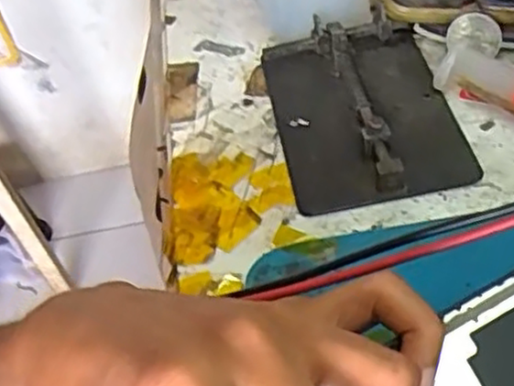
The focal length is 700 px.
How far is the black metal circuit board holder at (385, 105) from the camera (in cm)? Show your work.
Edges: (317, 17), (364, 207)
Physical size ≈ 9.1 cm
Size in the image = √((364 - 317)² + (207 - 17)²) = 196 px
Distance = focal length × physical size / size in the image = 700 × 9.1 / 196 = 32.5 cm
